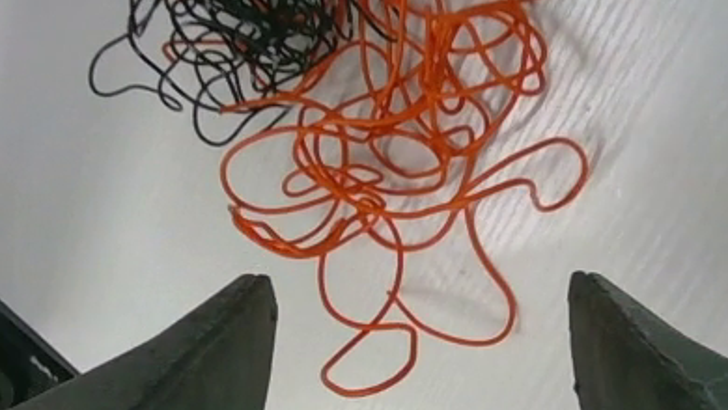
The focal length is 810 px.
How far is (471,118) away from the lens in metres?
0.26

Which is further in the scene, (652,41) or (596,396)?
(652,41)

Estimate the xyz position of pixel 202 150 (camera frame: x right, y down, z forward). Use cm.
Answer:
(-6.1, -2.1, 31.7)

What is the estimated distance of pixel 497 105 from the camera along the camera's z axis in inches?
9.84

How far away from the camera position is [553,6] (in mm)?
235

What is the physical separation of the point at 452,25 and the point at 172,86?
126mm

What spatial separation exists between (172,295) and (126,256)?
2.8 cm

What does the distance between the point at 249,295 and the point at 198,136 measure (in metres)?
0.20

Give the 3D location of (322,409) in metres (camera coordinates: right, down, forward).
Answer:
(-0.015, 0.078, 0.313)

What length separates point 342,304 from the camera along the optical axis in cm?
29.7

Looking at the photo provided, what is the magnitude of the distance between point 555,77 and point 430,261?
7.6 cm

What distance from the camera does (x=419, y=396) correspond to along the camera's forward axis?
288 millimetres

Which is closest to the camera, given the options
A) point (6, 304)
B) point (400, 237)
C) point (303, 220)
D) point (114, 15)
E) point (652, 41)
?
point (652, 41)

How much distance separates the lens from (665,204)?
0.752 feet

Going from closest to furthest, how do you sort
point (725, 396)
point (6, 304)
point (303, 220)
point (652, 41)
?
point (725, 396)
point (652, 41)
point (303, 220)
point (6, 304)

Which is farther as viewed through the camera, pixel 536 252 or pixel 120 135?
pixel 120 135

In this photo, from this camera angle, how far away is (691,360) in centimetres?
9.7

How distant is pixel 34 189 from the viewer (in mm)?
374

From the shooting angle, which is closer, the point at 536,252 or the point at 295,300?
the point at 536,252

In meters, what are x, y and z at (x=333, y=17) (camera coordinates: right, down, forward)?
(-0.009, -0.061, 0.264)

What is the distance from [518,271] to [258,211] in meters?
0.10

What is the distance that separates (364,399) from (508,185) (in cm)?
10.3

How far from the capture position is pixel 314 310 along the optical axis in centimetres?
30.4
